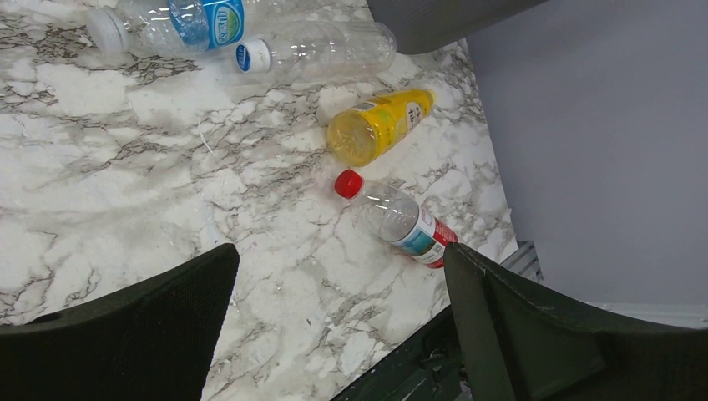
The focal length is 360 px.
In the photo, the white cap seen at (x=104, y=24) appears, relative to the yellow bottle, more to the left.
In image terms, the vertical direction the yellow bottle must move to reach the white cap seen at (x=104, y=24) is up.
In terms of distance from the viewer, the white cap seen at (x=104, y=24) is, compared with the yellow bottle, closer.
